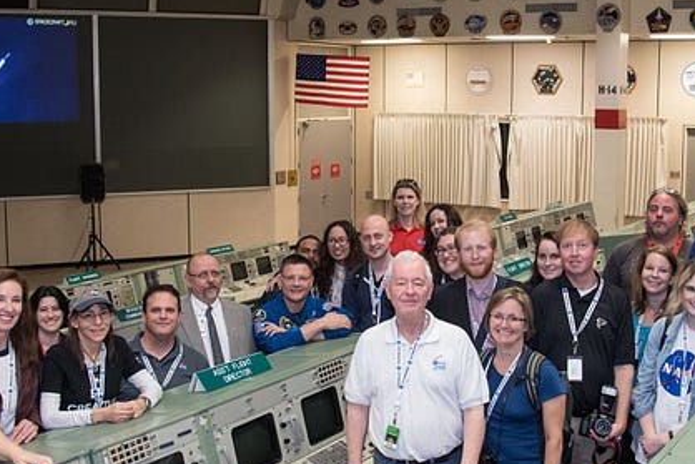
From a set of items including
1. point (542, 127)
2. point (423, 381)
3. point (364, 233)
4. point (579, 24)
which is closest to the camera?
point (423, 381)

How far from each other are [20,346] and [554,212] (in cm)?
631

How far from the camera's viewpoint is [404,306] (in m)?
3.62

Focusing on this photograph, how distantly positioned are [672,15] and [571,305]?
7.98 meters

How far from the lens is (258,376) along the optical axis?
4268 millimetres

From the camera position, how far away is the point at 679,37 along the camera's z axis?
12.1 meters

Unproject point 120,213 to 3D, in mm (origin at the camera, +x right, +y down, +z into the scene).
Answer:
(-2783, -221, 13497)

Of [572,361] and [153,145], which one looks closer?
[572,361]

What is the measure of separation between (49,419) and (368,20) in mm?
10156

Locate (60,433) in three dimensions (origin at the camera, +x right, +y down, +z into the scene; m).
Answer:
(-0.95, 0.67, 3.62)

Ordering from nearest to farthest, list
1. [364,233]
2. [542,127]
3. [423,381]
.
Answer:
[423,381] → [364,233] → [542,127]

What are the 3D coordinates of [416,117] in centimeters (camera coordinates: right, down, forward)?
(95, -157, 1489)

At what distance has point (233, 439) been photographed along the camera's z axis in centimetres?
402

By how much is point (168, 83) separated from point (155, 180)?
1.19 meters

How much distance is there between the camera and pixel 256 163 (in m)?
14.0

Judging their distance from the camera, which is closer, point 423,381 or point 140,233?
point 423,381

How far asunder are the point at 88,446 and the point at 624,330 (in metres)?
2.01

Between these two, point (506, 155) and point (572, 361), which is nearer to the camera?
point (572, 361)

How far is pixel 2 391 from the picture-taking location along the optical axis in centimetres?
399

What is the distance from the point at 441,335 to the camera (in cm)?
367

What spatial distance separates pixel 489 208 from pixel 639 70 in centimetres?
268

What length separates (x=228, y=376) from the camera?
13.5ft

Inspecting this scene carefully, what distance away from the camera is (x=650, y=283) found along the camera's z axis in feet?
14.3
